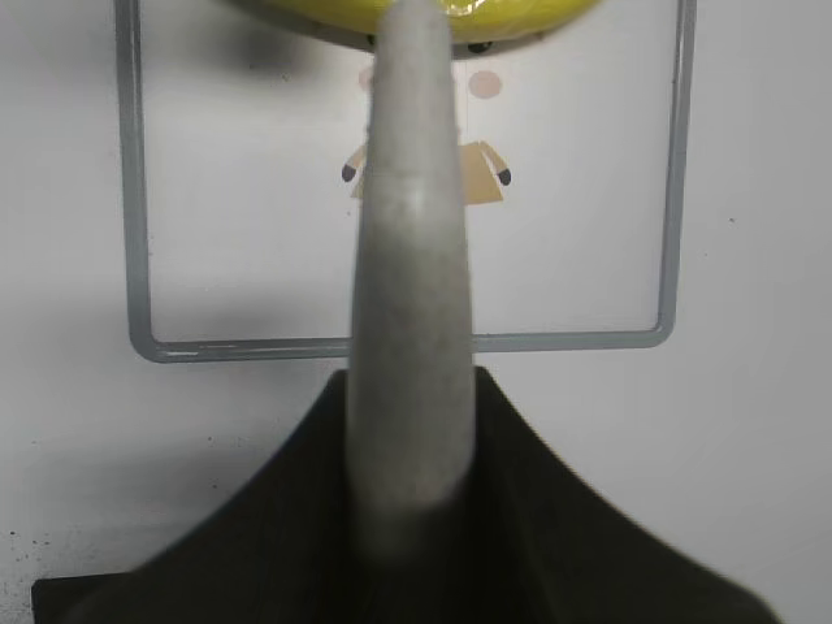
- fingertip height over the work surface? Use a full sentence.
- The tool tip's height over the work surface is 14.1 cm.
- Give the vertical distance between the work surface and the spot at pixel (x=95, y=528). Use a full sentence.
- Measured up from the work surface, the spot at pixel (x=95, y=528) is at 0.0 cm.
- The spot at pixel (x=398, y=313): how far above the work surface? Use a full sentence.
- Relative to the work surface, the height of the spot at pixel (x=398, y=313) is 17.4 cm.
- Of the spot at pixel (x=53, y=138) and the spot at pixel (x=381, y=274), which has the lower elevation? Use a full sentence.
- Of the spot at pixel (x=53, y=138) and the spot at pixel (x=381, y=274), the spot at pixel (x=53, y=138) is lower.
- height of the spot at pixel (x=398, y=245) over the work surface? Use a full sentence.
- Measured up from the work surface, the spot at pixel (x=398, y=245) is at 17.3 cm.
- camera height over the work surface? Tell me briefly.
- The camera is 25.5 cm above the work surface.
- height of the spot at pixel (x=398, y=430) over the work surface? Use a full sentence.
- The spot at pixel (x=398, y=430) is 17.6 cm above the work surface.
